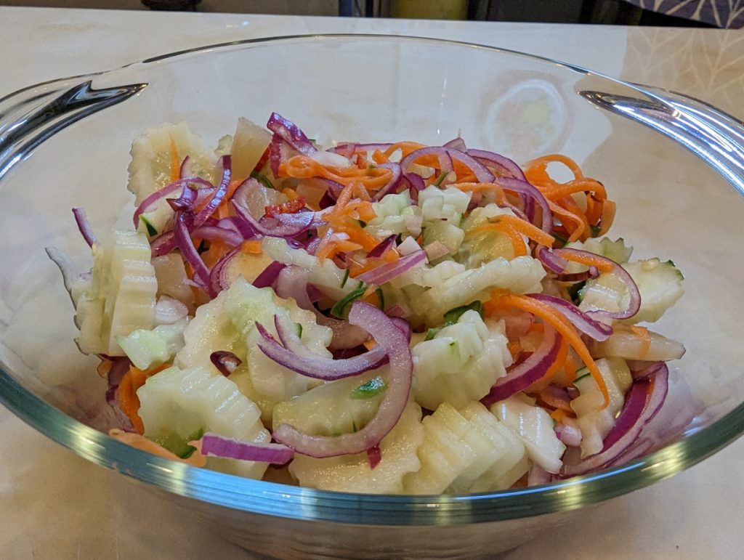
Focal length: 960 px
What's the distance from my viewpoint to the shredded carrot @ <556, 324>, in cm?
31.0 centimeters.
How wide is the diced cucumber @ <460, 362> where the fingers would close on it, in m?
0.033 meters.
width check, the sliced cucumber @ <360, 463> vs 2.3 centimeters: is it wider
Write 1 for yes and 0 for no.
1
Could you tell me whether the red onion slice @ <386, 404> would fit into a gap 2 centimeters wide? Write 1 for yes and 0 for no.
0
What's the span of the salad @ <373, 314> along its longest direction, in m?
0.207 meters.
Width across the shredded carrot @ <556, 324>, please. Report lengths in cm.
0.4 centimeters.
